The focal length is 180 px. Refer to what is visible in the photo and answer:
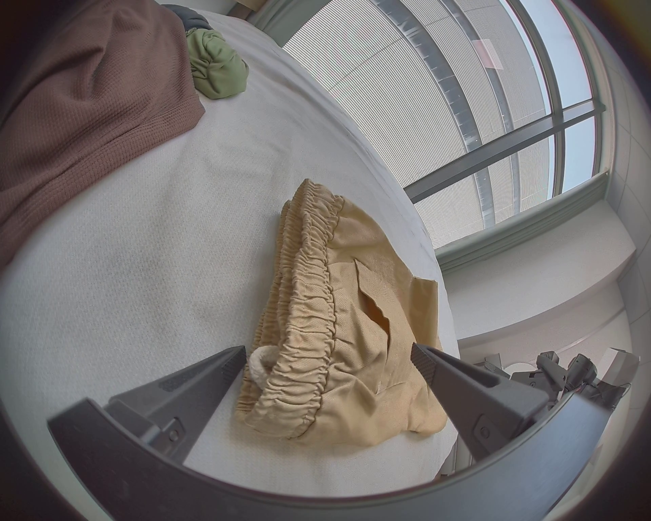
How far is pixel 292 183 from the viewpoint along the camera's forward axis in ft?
0.581

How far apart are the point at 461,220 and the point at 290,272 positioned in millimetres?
1846

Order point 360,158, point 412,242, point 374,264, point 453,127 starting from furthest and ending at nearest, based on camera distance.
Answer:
point 453,127
point 412,242
point 360,158
point 374,264

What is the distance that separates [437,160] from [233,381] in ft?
5.225

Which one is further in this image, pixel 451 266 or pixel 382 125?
pixel 451 266

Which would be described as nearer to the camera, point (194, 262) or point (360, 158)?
point (194, 262)

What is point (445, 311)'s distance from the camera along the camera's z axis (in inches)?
27.08

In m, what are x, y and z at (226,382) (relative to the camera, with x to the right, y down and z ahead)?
(-0.047, 0.057, 0.066)

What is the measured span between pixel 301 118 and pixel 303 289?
323 millimetres

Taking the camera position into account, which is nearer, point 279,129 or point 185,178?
point 185,178

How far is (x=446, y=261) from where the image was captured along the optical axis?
1.616m

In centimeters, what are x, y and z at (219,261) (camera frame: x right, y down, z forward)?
(-6.4, 0.0, 9.7)

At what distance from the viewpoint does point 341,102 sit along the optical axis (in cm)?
84.7

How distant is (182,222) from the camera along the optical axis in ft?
0.278

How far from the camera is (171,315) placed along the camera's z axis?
0.218 ft

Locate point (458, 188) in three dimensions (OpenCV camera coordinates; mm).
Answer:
(1066, -578, 1137)

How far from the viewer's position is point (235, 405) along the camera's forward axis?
7.0cm

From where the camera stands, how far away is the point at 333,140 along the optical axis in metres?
0.332

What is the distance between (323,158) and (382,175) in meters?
0.489

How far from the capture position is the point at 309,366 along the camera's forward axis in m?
0.067

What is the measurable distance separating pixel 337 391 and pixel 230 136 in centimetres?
21.3

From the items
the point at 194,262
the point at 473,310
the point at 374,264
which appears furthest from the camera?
the point at 473,310

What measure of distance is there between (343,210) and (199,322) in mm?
118
